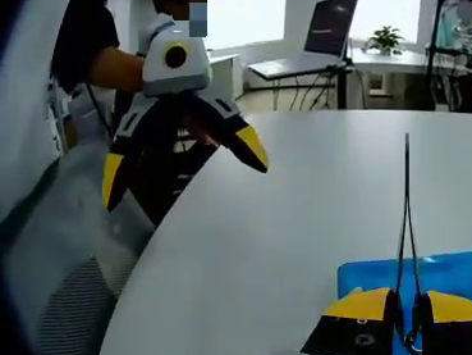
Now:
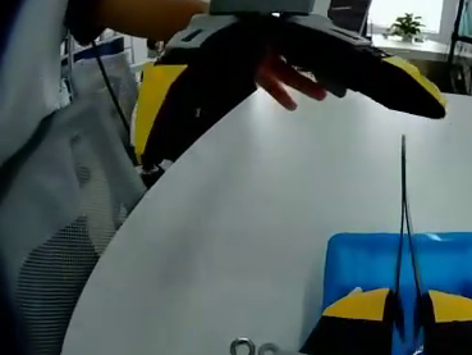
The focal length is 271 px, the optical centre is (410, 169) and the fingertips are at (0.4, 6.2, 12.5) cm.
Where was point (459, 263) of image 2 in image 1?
[447, 280]
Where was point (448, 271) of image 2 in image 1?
[438, 285]
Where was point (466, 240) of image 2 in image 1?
[451, 261]
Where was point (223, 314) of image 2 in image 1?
[245, 339]
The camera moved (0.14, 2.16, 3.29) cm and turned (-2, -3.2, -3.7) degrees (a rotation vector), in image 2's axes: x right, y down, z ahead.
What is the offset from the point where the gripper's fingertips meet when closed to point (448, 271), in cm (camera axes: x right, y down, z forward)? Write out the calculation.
Same point in image 1: (438, 285)
Lens distortion: small
Corrected for the turn = (438, 285) rotated by (2, 3.2, 3.7) degrees = (446, 277)
Disparity in y = 277 − 271 = 6 px, too small to triangulate
Estimated depth ≈ 19.3 cm
Right of the camera ≈ 2.9 cm
Down from the camera ≈ 7.6 cm
From the fingertips = (right, down, depth) − fingertips = (2.9, 7.6, 19.3) − (0.4, 6.2, 12.5) = (2.5, 1.4, 6.8) cm
Between the fingers? no
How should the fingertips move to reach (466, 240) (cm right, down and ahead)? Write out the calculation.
Same point in image 1: (451, 261)
Lens distortion: too large to triangulate
Estimated depth ≈ 18.3 cm
Right of the camera ≈ 3.9 cm
Down from the camera ≈ 5.0 cm
From the fingertips = (right, down, depth) − fingertips = (3.9, 5.0, 18.3) − (0.4, 6.2, 12.5) = (3.5, -1.2, 5.8) cm
Between the fingers? no
